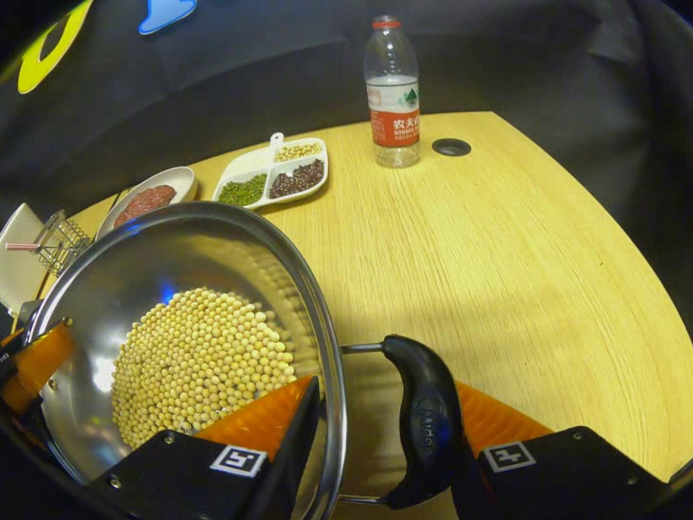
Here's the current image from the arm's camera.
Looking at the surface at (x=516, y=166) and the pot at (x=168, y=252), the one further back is the surface at (x=516, y=166).
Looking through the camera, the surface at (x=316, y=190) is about 34.0 cm away.
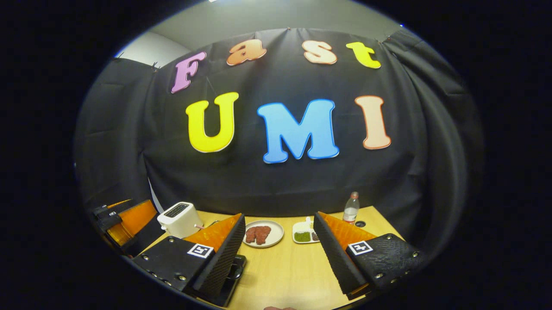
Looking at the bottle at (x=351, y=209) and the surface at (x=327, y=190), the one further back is the surface at (x=327, y=190).
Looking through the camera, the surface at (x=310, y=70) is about 53.9 cm away.
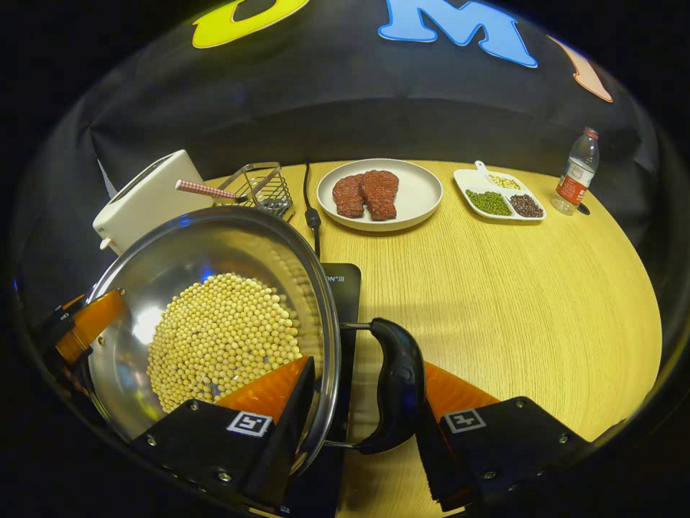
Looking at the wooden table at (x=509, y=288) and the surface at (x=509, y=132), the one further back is the surface at (x=509, y=132).
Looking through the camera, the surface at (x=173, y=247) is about 18.5 cm away.
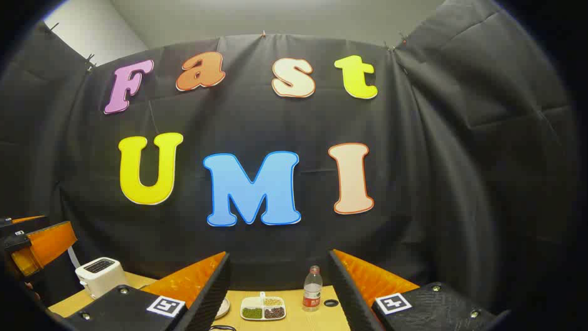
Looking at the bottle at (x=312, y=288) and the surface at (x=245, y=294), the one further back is the surface at (x=245, y=294).
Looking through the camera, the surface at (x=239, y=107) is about 74.9 cm away.
